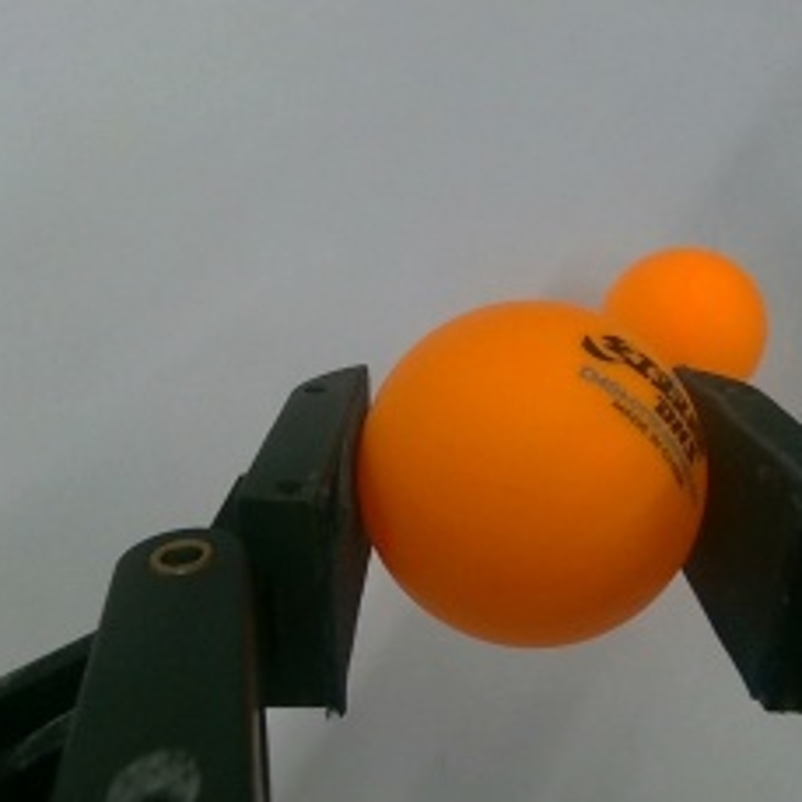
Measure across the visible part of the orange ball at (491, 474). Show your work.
True span ≈ 4.0 cm
Opposite edges: (362, 474), (705, 474)
Apparent span = 705 − 362 = 343 px
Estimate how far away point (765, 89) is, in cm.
28.0
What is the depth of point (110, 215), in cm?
18.9
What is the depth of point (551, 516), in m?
0.080
